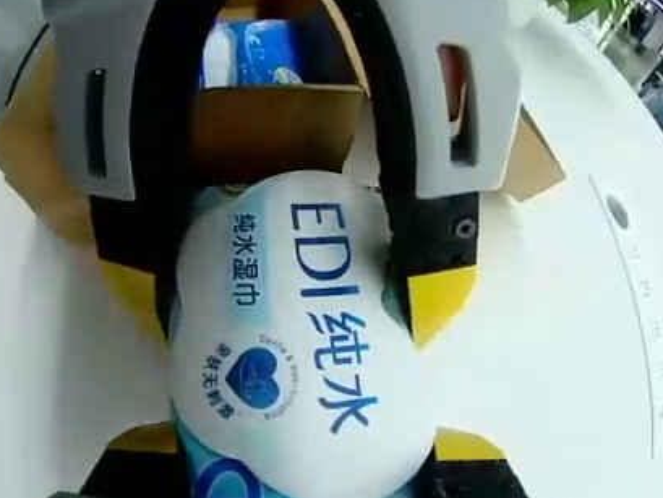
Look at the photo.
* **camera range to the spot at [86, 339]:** 0.135 meters
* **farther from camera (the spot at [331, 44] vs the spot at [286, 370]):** the spot at [331, 44]
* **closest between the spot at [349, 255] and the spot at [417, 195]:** the spot at [417, 195]
